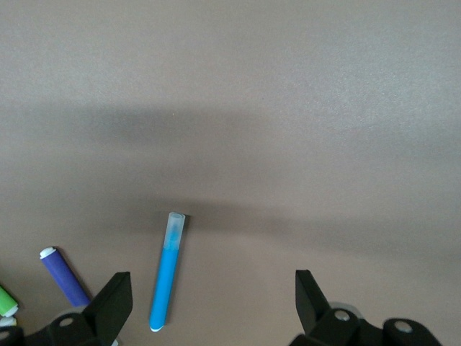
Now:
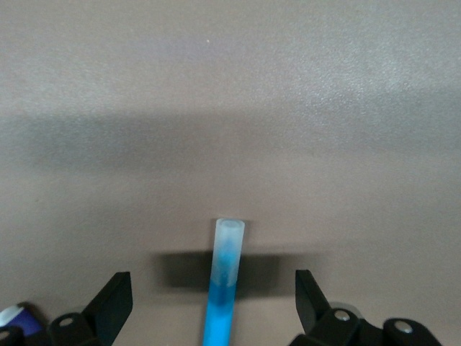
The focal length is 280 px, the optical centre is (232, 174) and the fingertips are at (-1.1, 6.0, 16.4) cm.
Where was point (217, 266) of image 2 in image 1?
[166, 238]
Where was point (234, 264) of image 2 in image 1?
[177, 238]
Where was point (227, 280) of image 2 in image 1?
[173, 247]
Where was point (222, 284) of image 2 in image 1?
[169, 248]
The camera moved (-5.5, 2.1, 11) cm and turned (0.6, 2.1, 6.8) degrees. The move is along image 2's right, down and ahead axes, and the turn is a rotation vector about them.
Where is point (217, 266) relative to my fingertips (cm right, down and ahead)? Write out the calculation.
Match in image 1: (166, 238)
Lens distortion: small
Without the rotation = (166, 238) rotated by (-0.6, -2.1, -6.8) degrees = (163, 250)
Parallax in x = 163 - 217 = -54 px
Pixels from centre = 163 - 232 = -69 px
Depth = (focal length * move right - pixels from centre * move ahead) / parallax = (280 * (-5.5) - (-69) * 11) / (-54) = (-1540 - (-759)) / (-54) = -781 / (-54) = 14.5 cm
Right of the camera = (x - centre x) * depth / focal length = (217 - 232) * 14.5 / 280 = -0.8 cm
Down from the camera = (y - centre y) * depth / focal length = (266 - 174) * 14.5 / 280 = 4.8 cm
From the fingertips = (right, down, depth) - fingertips = (-0.8, 4.8, 14.5) - (-1.1, 6.0, 16.4) = (0.3, -1.2, -1.9) cm
Between the fingers? maybe
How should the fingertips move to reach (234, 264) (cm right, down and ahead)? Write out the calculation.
Match in image 1: (177, 238)
Lens distortion: small
Without the rotation = (177, 238) rotated by (-0.6, -2.1, -6.8) degrees = (174, 248)
Parallax in x = 174 - 234 = -60 px
Pixels from centre = 174 - 232 = -58 px
Depth = (focal length * move right - pixels from centre * move ahead) / parallax = (280 * (-5.5) - (-58) * 11) / (-60) = (-1540 - (-638)) / (-60) = -902 / (-60) = 15.0 cm
Right of the camera = (x - centre x) * depth / focal length = (234 - 232) * 15.0 / 280 = 0.1 cm
Down from the camera = (y - centre y) * depth / focal length = (264 - 174) * 15.0 / 280 = 4.8 cm
From the fingertips = (right, down, depth) - fingertips = (0.1, 4.8, 15.0) - (-1.1, 6.0, 16.4) = (1.2, -1.2, -1.4) cm
Between the fingers? maybe
